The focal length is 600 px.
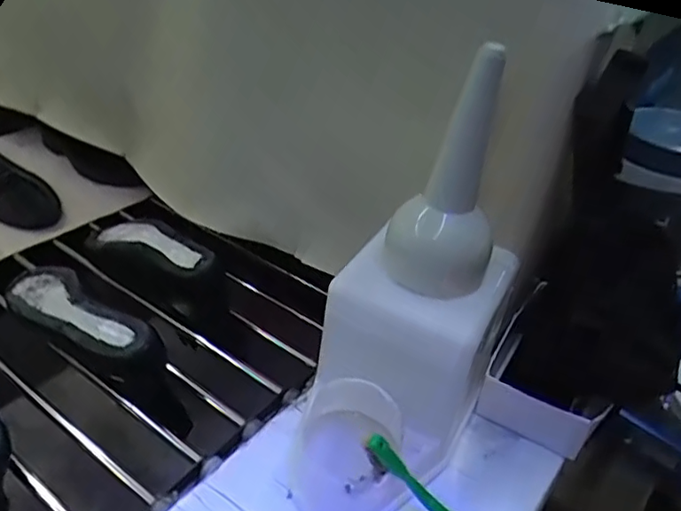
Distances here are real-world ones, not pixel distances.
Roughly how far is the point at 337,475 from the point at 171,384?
23.8cm

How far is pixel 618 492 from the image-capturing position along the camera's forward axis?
123.9 cm

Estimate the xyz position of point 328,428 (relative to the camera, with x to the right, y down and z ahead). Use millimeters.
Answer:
(-11, 156, 538)

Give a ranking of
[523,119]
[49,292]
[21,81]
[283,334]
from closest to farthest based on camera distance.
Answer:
1. [523,119]
2. [49,292]
3. [283,334]
4. [21,81]

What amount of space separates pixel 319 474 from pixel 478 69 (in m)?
0.364

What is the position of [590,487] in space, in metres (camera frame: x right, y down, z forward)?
(0.510, 0.475, 1.252)

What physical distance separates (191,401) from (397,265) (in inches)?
11.61

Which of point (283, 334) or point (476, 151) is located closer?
point (476, 151)

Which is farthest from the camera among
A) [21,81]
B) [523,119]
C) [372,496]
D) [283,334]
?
[21,81]

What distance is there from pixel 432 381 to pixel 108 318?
333mm

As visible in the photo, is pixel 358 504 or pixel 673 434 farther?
pixel 673 434

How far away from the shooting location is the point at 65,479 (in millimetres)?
724

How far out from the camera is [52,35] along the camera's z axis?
0.824m

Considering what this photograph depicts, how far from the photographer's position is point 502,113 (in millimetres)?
545

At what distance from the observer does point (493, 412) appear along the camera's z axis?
0.589 metres

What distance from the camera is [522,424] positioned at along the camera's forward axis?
1.902 feet

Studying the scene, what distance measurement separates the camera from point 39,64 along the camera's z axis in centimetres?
87.1

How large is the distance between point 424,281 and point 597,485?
0.976 metres

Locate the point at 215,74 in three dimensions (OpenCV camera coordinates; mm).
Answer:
(-137, -197, 642)

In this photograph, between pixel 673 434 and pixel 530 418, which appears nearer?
pixel 530 418

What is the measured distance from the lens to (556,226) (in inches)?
30.08

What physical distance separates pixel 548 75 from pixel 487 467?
354mm

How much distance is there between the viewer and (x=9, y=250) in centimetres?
78.0
